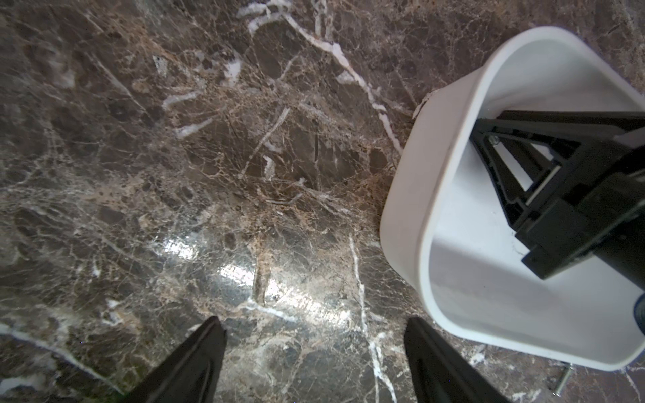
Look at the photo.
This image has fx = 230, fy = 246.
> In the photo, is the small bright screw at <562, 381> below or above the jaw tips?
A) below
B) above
A
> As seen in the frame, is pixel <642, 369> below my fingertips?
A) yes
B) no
A
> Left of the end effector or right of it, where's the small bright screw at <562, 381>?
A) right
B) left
A
